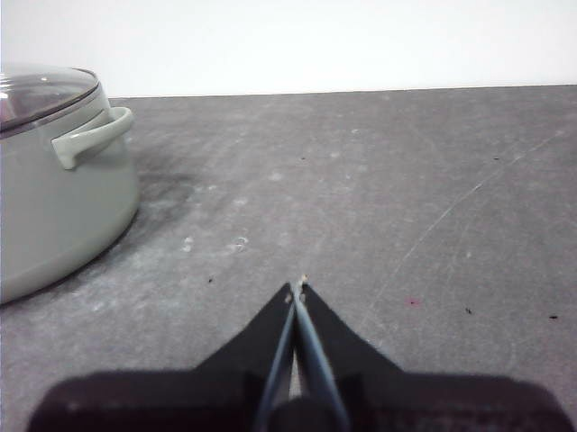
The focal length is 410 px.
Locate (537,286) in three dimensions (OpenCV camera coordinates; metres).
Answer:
(0.172, 0.051, 0.290)

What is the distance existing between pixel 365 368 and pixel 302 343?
3.0 cm

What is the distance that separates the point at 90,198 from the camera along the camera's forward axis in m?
0.324

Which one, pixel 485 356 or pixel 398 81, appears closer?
pixel 485 356

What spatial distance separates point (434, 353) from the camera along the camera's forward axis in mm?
252

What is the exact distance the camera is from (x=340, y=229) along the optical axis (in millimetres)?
373

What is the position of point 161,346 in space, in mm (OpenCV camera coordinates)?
(-91, 90, 276)

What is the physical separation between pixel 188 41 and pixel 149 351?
64.9 centimetres

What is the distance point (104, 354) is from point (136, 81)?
2.261ft

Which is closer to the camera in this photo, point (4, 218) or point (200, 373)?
point (200, 373)

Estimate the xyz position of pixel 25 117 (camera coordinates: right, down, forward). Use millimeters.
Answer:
(-187, -67, 282)

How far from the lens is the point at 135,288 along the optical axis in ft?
1.081

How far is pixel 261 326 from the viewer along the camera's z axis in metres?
0.097

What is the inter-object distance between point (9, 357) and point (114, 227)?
12.2 cm

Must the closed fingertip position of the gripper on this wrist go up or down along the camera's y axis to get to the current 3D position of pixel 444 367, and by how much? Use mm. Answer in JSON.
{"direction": "down", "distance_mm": 65}

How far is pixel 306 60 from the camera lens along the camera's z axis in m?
0.737

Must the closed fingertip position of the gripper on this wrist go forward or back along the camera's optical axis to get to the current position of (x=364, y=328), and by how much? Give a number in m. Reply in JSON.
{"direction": "forward", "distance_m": 0.139}

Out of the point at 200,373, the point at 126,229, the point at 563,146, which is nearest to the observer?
the point at 200,373

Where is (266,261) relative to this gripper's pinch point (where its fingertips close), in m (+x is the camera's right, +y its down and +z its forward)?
(-0.025, 0.014, 0.210)

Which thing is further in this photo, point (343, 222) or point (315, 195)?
point (315, 195)

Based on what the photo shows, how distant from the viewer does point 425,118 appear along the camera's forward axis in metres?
0.589

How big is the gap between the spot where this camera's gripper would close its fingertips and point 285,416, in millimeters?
51

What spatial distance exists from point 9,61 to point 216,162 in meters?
0.655

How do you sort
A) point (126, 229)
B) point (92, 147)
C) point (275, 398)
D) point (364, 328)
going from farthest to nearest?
point (126, 229) > point (92, 147) > point (364, 328) > point (275, 398)

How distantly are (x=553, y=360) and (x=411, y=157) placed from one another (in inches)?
11.45

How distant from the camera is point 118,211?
14.15 inches

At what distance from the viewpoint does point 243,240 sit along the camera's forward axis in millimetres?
373
